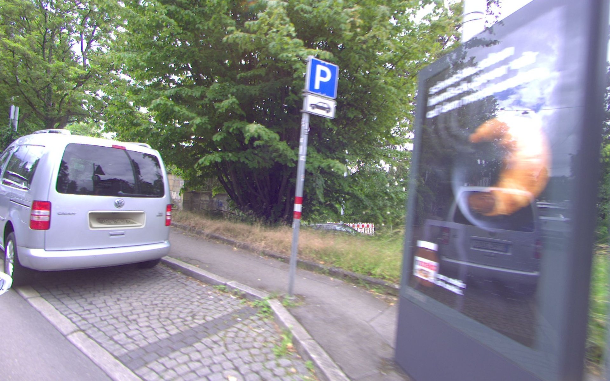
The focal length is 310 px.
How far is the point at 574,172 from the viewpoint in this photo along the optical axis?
1.47 metres

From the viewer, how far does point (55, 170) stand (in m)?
3.48

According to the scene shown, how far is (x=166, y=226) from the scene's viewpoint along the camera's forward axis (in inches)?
181

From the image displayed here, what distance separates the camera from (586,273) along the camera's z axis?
1461 millimetres

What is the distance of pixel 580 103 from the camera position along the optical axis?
1.49m

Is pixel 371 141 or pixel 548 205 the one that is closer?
pixel 548 205

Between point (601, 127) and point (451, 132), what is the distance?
90 centimetres

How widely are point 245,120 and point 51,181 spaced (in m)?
4.93

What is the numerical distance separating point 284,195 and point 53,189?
20.5 ft

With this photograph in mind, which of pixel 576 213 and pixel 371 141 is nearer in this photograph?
pixel 576 213

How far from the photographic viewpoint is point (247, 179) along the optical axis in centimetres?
1062

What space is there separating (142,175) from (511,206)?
4857 millimetres

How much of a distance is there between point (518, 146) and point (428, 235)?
927mm

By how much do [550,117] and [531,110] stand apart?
136mm

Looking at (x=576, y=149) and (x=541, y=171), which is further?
(x=541, y=171)

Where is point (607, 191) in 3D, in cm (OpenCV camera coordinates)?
(137, -3, 142)

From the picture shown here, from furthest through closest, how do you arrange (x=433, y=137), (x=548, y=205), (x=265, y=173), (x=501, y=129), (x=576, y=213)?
1. (x=265, y=173)
2. (x=433, y=137)
3. (x=501, y=129)
4. (x=548, y=205)
5. (x=576, y=213)

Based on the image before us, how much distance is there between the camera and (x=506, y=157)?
185cm

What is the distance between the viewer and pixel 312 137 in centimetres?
812

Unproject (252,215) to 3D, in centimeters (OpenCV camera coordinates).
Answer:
(-161, 48, 932)

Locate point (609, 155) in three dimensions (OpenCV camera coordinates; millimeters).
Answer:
(1437, -197, 1484)

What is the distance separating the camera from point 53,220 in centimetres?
345

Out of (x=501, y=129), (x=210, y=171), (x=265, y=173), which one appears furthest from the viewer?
(x=210, y=171)
